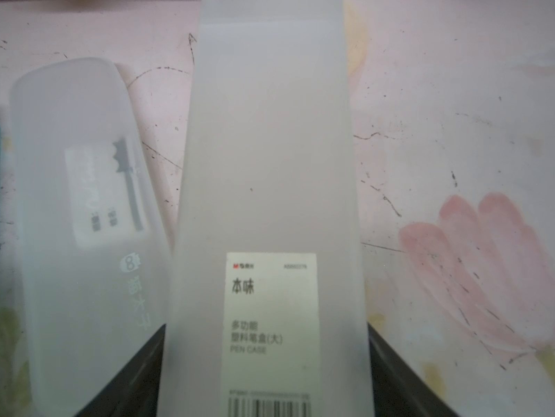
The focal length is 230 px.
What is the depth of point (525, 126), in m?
0.206
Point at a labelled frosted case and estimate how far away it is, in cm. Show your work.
Position in the image: (94, 248)
Edge pixels: (20, 241), (163, 230)
Size in the image = sqrt((163 - 20)**2 + (241 - 230)**2) = 143 px
True size ~ 8.6 cm
Distance from the camera = focal length * true size / size in the image = 230 * 8.6 / 143 = 13.8 cm
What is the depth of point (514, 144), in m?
0.198
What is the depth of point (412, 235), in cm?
16.5
